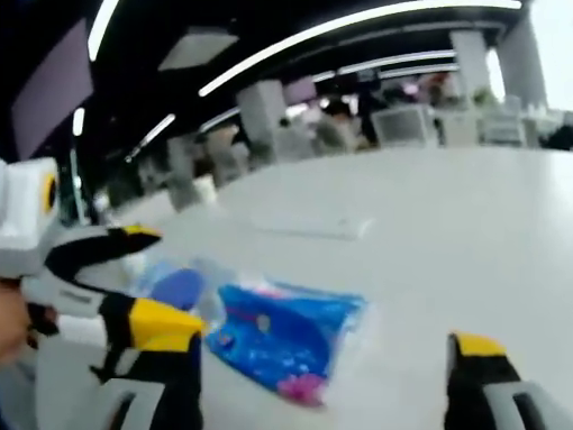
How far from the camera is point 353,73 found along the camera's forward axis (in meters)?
2.73

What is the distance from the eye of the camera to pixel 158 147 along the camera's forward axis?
451.6cm

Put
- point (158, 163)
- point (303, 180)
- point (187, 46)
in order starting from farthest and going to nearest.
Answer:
point (158, 163) → point (187, 46) → point (303, 180)

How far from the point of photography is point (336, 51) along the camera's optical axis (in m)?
4.08

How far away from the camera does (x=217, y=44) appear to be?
8.785ft

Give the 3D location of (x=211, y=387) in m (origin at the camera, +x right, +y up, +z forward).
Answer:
(-0.069, -0.142, 0.155)

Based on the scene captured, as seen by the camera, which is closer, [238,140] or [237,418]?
[237,418]

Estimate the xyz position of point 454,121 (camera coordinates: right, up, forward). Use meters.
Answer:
(1.861, 1.121, 2.079)

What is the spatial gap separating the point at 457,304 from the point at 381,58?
205.94 inches

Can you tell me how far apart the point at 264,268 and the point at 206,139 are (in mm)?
5182

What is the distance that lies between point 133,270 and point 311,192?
0.42m

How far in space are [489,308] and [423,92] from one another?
5124 mm

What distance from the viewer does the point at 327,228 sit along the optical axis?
36.2 cm

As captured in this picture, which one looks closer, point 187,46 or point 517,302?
point 517,302

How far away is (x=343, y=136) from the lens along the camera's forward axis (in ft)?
7.17

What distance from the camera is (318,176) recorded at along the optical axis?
2.228 ft

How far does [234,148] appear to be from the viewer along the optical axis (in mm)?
2893

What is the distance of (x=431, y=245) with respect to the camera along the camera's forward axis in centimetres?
23.8

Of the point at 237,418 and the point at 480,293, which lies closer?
the point at 237,418

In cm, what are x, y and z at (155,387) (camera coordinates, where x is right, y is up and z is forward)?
(-13.6, -16.2, 16.0)

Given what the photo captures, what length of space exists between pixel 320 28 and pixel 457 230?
409.2 centimetres

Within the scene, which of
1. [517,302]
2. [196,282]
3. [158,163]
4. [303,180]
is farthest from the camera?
[158,163]

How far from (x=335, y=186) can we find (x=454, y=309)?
1.384 feet
